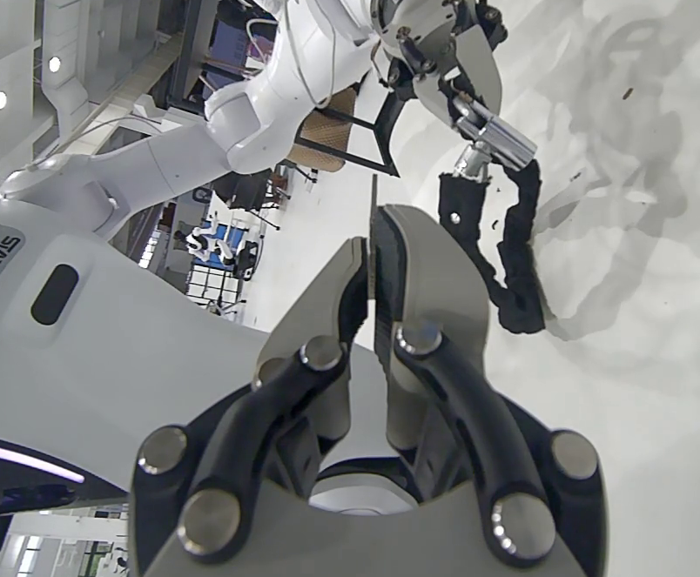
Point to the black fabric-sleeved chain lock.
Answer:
(518, 246)

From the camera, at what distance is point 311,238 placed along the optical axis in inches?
156.12

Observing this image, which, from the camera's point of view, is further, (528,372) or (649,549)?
(528,372)

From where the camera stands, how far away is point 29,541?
500.4 cm

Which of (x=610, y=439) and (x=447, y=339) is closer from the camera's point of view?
(x=447, y=339)

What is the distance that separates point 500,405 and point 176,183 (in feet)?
1.96

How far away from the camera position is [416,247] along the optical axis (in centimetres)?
10.8

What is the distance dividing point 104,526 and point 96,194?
215.31 inches

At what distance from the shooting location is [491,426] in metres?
0.07

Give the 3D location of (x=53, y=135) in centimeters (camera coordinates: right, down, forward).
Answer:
(-422.3, -215.3, 584.3)

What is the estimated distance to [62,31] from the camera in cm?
514.8

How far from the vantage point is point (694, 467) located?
0.24 metres

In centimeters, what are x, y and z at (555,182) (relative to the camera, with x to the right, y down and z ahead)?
(20.3, -10.4, 38.7)

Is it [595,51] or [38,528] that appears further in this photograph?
[38,528]

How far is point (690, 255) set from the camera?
0.847 ft

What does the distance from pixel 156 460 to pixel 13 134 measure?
672.8 cm

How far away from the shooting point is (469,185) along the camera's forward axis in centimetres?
25.9

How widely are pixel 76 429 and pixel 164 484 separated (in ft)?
1.22
